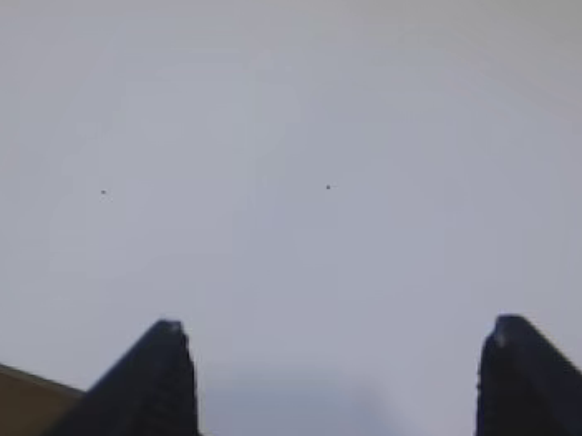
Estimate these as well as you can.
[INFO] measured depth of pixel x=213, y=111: 47.8 centimeters
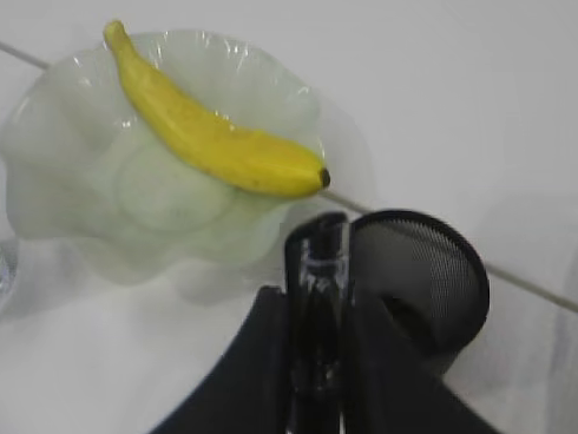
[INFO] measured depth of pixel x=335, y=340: 10.9 centimeters
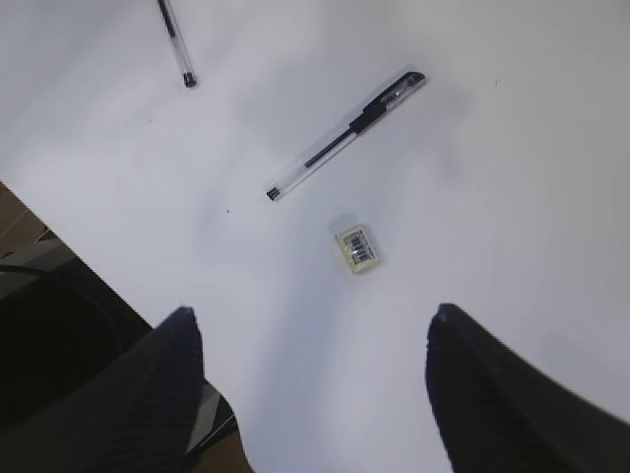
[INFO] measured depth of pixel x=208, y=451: 37.4 centimeters
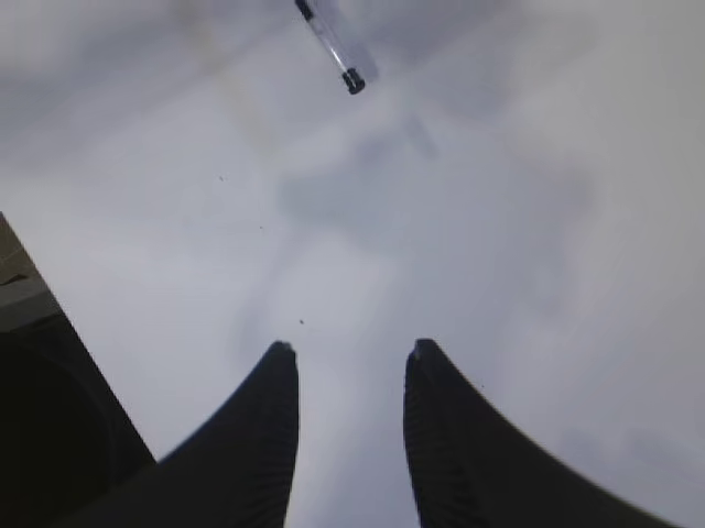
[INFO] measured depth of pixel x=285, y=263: 29.7 centimeters
